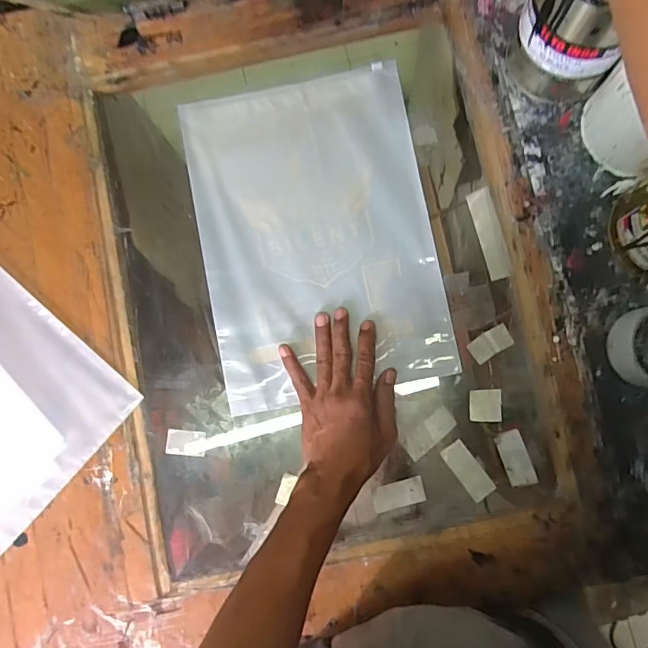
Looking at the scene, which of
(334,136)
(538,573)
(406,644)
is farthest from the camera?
(334,136)

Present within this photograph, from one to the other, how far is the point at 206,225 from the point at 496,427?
382 mm

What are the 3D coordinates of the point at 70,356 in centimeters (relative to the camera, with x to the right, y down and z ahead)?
(-27.5, 3.6, 54.6)

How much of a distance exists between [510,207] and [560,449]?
0.860 ft

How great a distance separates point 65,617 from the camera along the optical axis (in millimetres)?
520

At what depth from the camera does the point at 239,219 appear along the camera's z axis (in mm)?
551

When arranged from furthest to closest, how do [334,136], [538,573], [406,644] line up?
[334,136], [538,573], [406,644]

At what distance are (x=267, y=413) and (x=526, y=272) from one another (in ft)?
1.043

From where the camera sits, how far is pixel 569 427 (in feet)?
1.626

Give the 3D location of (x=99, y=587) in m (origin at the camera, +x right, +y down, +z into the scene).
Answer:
(-0.235, 0.277, 0.517)

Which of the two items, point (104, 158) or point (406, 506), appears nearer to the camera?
point (406, 506)

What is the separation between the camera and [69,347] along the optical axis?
549 mm

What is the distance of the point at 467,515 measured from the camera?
49.9cm

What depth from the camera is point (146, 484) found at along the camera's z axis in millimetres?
530

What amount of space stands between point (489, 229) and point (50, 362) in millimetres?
497

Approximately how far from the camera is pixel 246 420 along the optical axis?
53.3cm

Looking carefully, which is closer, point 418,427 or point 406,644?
point 406,644

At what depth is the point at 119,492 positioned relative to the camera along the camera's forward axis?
525mm

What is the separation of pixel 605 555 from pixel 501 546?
0.101 meters

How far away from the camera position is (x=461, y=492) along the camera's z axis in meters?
0.503

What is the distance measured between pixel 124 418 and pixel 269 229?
25.9 cm

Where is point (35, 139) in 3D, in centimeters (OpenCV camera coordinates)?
(-33.1, -21.2, 58.7)
